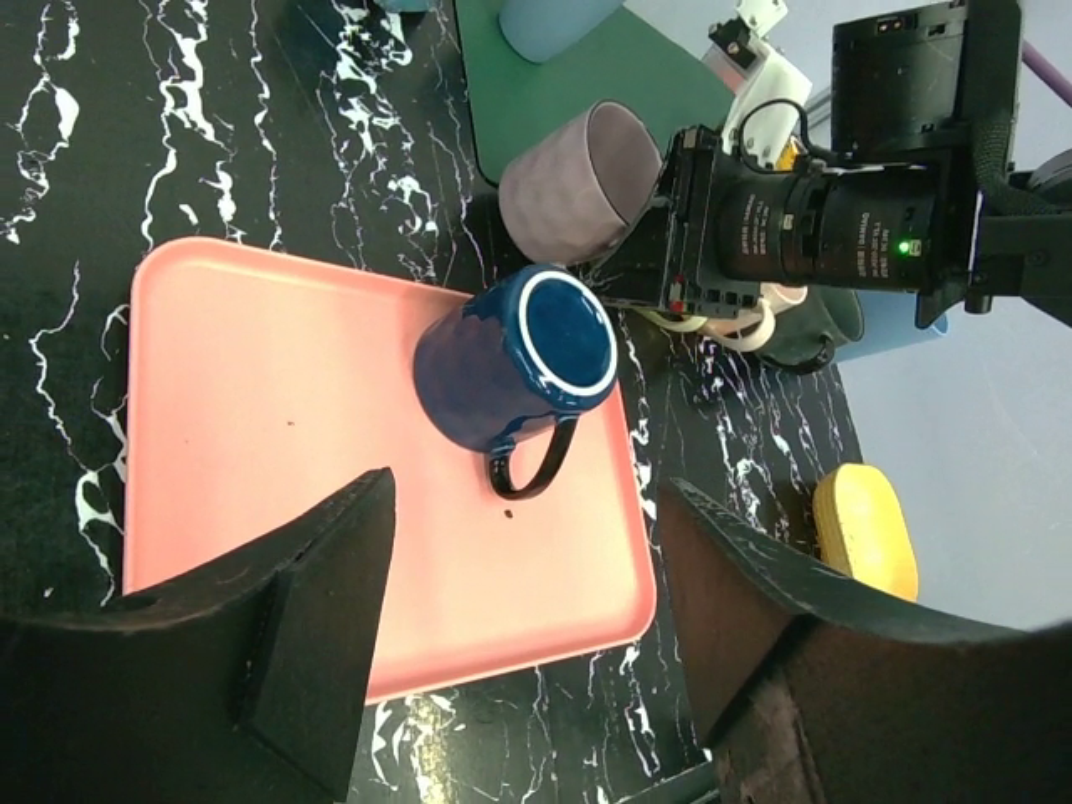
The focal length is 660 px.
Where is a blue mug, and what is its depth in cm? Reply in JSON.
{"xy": [511, 367], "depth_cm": 31.9}
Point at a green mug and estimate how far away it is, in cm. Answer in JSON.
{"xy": [821, 325], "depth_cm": 58.4}
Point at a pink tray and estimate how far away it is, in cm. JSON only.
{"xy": [273, 394], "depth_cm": 31.6}
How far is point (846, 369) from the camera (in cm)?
81.2
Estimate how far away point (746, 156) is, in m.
0.353
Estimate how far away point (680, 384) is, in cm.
55.1
